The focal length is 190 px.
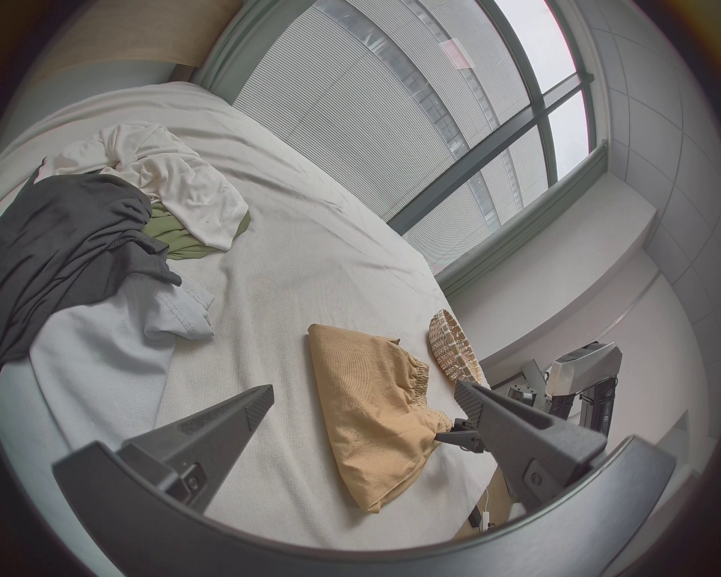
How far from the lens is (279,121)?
2.605ft

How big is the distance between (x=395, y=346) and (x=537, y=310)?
6.473ft

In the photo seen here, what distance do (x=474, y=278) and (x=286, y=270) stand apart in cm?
200.2

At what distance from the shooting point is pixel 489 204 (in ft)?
4.417

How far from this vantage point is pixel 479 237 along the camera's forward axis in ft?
5.228

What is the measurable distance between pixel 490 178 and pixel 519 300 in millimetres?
1177

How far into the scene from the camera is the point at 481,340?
1.739 m

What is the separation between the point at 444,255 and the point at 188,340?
183.1cm

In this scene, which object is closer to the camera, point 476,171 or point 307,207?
point 307,207

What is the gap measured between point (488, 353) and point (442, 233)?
1268 millimetres

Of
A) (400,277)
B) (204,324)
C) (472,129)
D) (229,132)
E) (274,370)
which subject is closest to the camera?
(204,324)

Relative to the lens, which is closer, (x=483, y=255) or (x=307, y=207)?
(x=307, y=207)

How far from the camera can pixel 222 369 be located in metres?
0.169

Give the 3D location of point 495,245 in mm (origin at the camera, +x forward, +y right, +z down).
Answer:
(1550, 1250, -397)

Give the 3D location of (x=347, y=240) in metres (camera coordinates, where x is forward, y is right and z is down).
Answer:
(0.574, -0.037, -0.144)

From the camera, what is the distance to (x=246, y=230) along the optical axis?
0.303m

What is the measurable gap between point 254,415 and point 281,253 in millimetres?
310

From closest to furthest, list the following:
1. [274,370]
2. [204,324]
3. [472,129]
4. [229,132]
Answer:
[204,324] → [274,370] → [229,132] → [472,129]

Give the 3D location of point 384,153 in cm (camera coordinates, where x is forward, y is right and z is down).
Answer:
(106.4, 15.6, -85.2)

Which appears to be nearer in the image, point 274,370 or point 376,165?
point 274,370

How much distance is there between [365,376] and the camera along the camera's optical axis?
0.261 meters

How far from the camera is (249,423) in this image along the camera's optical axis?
0.064 meters

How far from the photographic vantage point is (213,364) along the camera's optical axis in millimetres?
165
